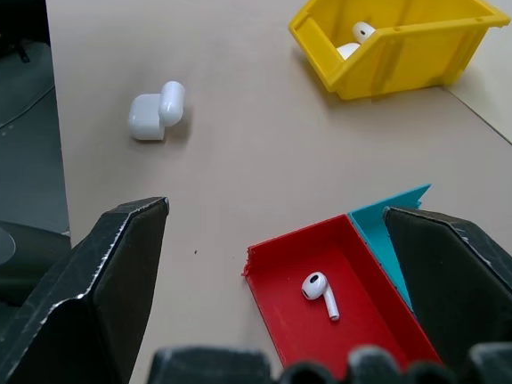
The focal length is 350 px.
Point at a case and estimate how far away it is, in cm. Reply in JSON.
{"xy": [155, 111], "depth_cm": 29.6}
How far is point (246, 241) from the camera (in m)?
0.25
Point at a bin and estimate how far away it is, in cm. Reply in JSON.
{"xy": [400, 31], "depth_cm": 29.5}
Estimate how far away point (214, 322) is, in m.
0.21
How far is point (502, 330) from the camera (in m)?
0.06
